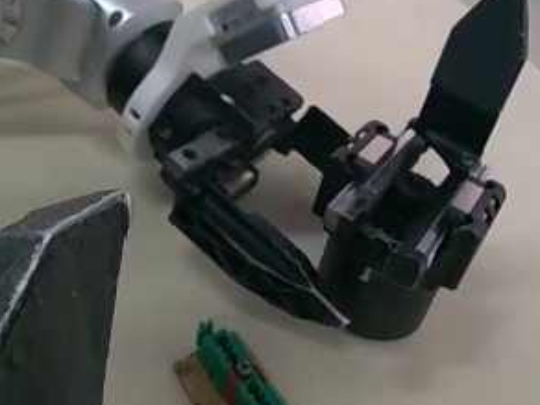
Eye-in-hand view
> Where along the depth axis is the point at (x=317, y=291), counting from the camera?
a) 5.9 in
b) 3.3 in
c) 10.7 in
c
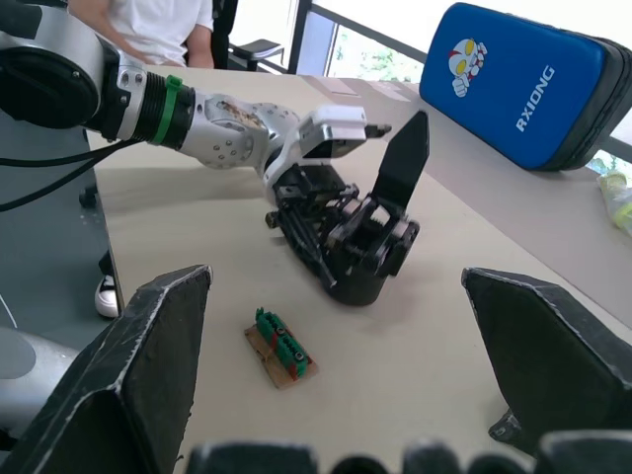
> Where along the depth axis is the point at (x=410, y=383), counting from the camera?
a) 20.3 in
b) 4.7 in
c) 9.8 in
c
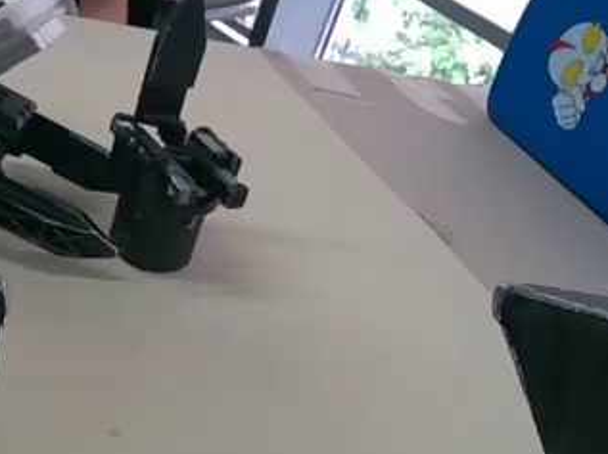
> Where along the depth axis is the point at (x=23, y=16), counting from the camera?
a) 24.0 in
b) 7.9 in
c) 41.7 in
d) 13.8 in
d
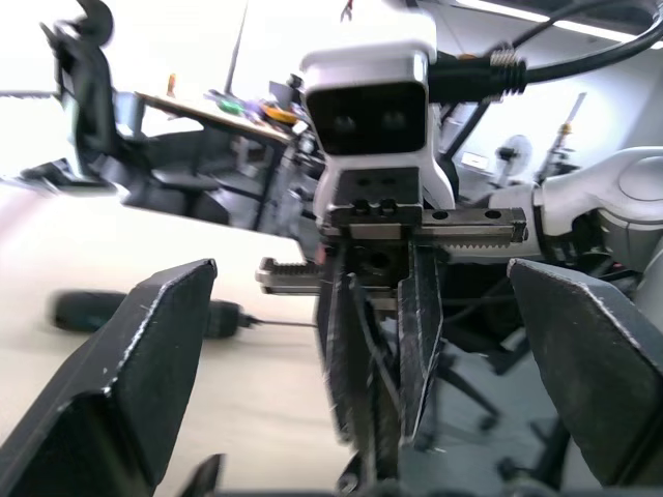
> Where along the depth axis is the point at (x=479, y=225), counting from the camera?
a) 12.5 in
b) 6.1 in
b
